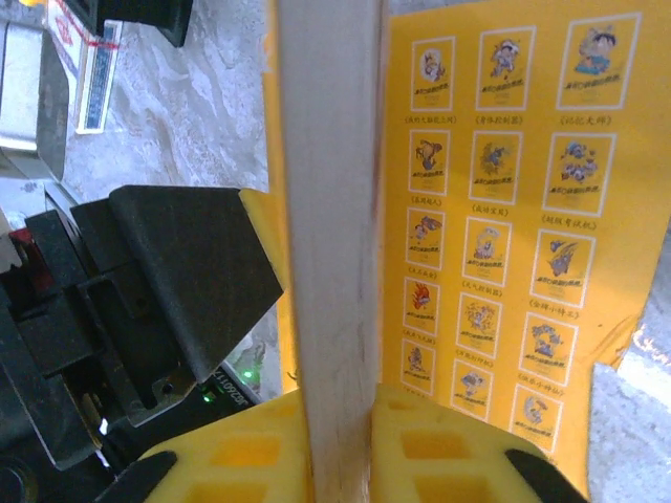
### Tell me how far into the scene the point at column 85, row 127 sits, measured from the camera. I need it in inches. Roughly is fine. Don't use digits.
Twelve inches

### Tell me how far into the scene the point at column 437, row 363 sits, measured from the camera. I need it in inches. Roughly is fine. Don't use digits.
Six inches

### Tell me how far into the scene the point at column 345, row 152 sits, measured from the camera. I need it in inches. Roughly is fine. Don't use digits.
Two inches

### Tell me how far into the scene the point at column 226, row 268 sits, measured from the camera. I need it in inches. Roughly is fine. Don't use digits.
Five inches

